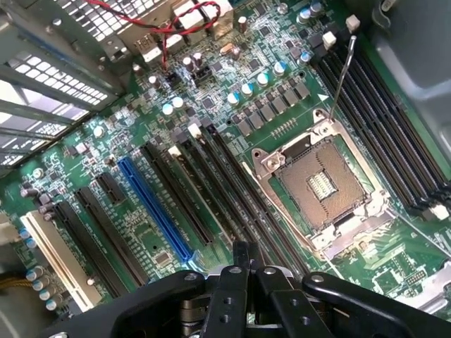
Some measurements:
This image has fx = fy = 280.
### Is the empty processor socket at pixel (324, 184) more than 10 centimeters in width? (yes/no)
No.

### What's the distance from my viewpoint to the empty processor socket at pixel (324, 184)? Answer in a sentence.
Looking through the camera, the empty processor socket at pixel (324, 184) is about 213 millimeters away.

